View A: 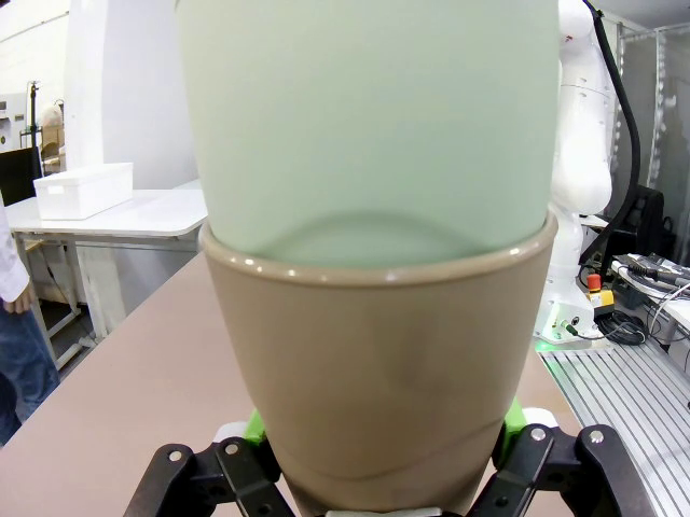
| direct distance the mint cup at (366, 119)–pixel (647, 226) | 327.7 cm |
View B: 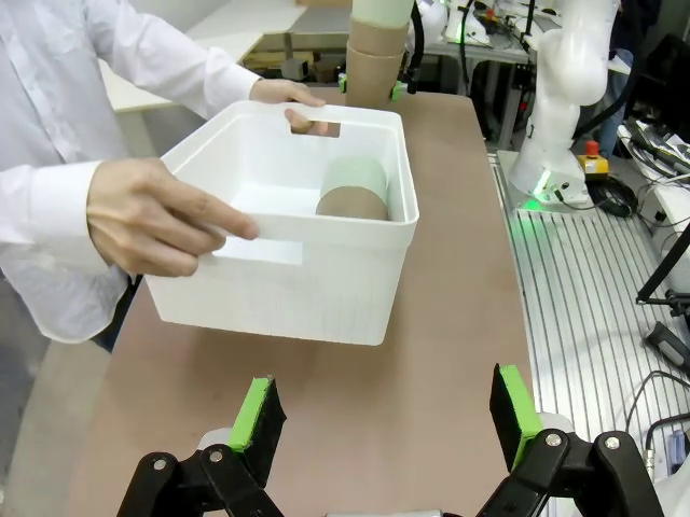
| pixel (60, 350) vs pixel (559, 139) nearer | pixel (559, 139) |
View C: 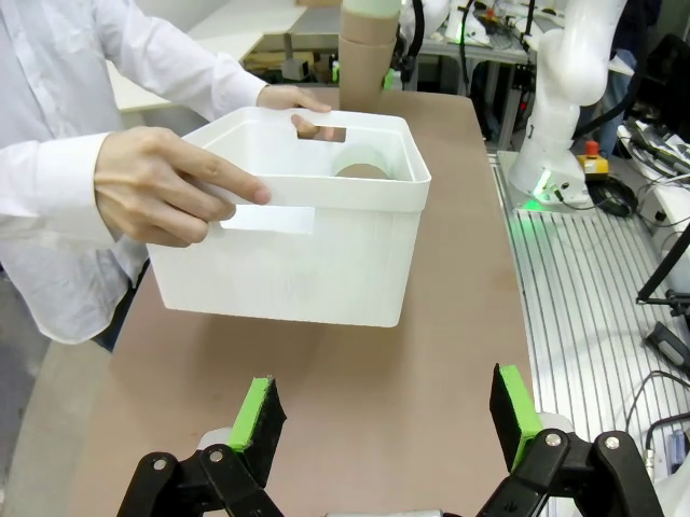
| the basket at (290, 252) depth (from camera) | 33.7 cm |
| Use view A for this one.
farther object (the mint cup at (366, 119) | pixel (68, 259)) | pixel (68, 259) |
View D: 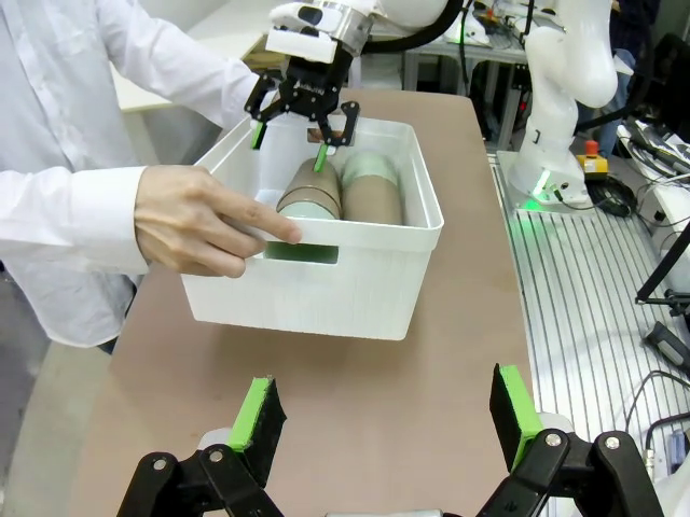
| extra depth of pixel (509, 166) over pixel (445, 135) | 13.5 cm |
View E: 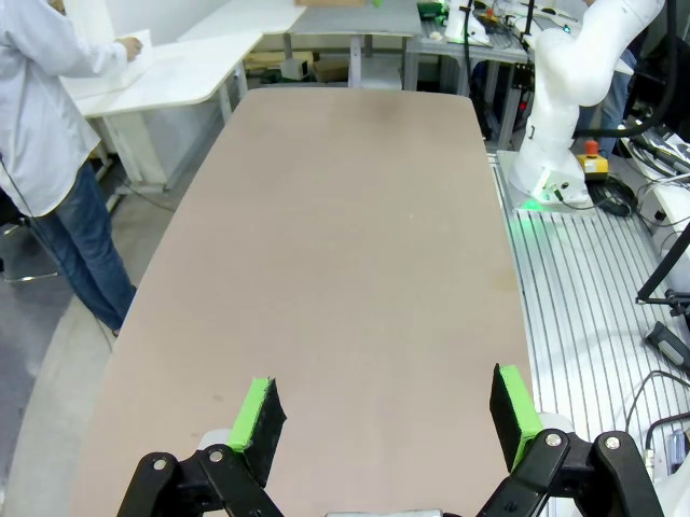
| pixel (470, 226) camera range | 65.4 cm |
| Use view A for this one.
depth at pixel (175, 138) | 238.3 cm |
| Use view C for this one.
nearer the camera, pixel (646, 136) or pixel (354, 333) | pixel (354, 333) |
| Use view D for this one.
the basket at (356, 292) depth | 37.0 cm |
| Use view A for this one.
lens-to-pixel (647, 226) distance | 236.3 cm |
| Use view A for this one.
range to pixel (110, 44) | 147.7 cm |
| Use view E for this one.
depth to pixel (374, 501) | 38.9 cm |
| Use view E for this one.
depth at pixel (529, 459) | 7.8 cm |
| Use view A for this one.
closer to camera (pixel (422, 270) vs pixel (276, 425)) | pixel (422, 270) |
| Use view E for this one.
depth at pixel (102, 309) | 135.4 cm |
